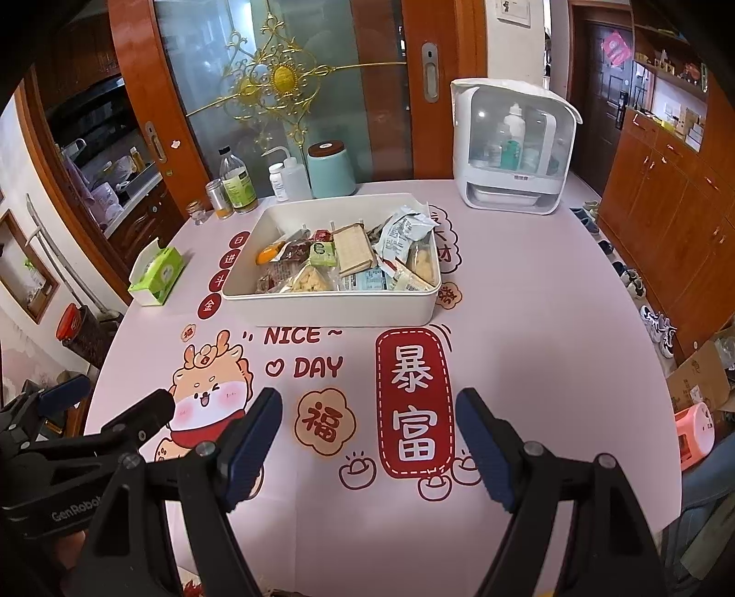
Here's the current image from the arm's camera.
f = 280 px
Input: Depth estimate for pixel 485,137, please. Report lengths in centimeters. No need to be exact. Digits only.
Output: 44
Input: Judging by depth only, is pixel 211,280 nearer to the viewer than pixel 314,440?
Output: No
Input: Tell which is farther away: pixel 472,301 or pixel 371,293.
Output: pixel 472,301
